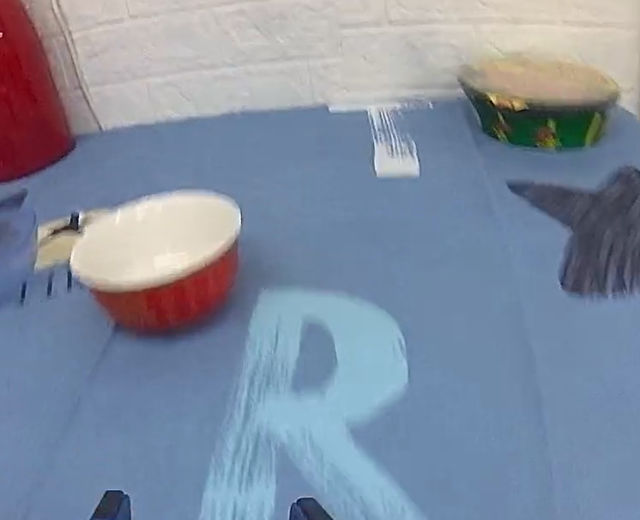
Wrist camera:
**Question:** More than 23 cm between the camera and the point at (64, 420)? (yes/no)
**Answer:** Yes.

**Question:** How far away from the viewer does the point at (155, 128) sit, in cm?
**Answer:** 73.5 cm.

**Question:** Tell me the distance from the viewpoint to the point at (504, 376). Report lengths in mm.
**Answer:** 326 mm.

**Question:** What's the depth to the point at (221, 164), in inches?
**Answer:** 23.9 in.

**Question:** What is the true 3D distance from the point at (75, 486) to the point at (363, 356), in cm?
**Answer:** 16.8 cm.

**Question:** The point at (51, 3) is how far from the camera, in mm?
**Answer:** 685 mm.

